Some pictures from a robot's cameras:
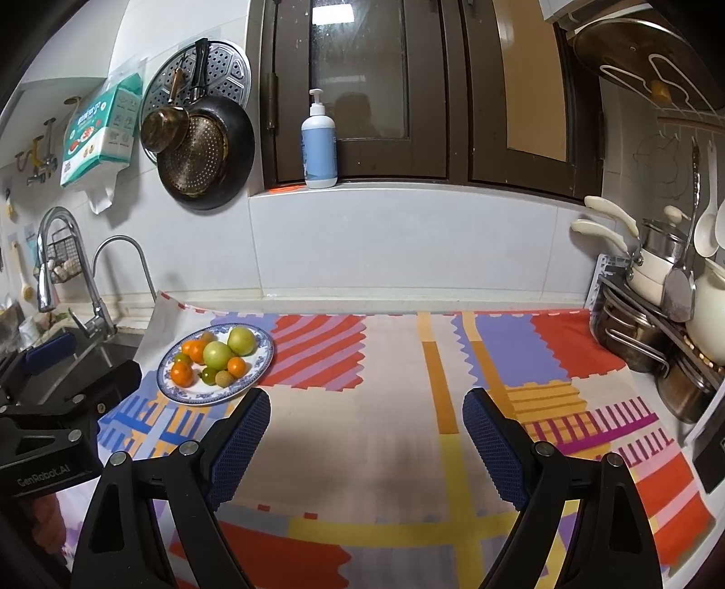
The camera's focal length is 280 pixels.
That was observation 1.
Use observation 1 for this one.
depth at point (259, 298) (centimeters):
54
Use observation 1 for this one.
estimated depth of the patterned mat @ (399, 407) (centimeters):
35
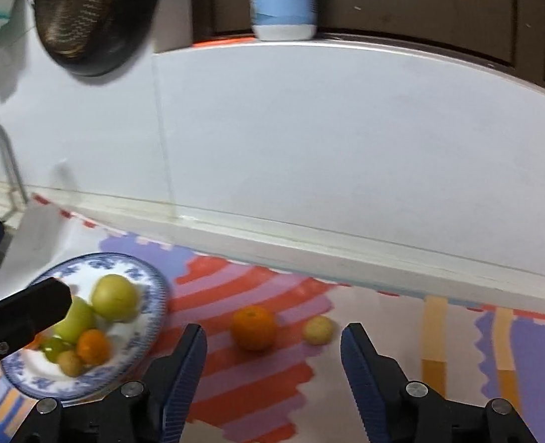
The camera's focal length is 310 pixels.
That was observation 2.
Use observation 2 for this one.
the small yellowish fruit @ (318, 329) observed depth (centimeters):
26
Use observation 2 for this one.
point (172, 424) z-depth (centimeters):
7
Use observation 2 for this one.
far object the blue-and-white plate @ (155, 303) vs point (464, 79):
blue-and-white plate @ (155, 303)
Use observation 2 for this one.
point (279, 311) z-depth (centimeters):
30
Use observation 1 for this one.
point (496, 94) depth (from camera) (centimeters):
38
